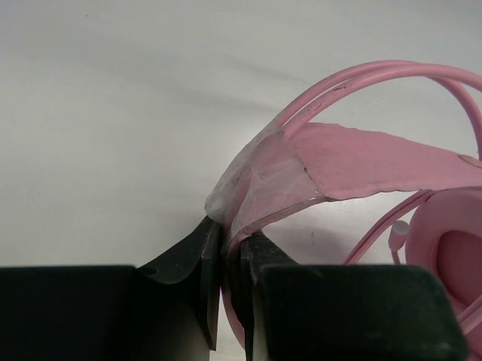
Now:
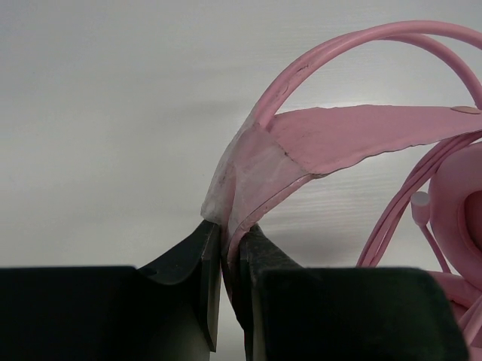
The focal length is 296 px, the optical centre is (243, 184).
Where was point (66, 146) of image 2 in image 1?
[99, 111]
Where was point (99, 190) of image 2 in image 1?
[118, 175]
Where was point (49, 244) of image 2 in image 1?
[36, 218]
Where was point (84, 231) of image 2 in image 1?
[85, 216]
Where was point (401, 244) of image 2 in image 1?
hidden
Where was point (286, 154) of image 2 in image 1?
moved
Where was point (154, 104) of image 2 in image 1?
[213, 102]
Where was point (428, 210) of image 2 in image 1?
moved
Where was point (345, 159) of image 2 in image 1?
moved
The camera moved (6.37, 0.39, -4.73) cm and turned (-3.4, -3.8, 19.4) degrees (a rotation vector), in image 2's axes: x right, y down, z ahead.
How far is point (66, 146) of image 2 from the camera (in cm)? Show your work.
Same point in image 1: (99, 111)
Lens distortion: small
Corrected for the turn = (99, 111) rotated by (3.4, 3.8, -19.4) degrees = (102, 143)
Parallax in x = 102 − 66 = 36 px
Pixels from centre = 102 − 243 = -141 px
Depth = (focal length × move right − pixels from centre × move ahead) / parallax = (296 × 6.37 − (-141) × (-4.73)) / 36 = (1885.52 − 666.93) / 36 = 1218.59 / 36 = 33.8 cm
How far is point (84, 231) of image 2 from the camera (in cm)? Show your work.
Same point in image 1: (85, 216)
Lens distortion: small
Corrected for the turn = (85, 216) rotated by (3.4, 3.8, -19.4) degrees = (126, 243)
Parallax in x = 126 − 84 = 42 px
Pixels from centre = 126 − 243 = -117 px
Depth = (focal length × move right − pixels from centre × move ahead) / parallax = (296 × 6.37 − (-117) × (-4.73)) / 42 = (1885.52 − 553.41) / 42 = 1332.11 / 42 = 31.7 cm
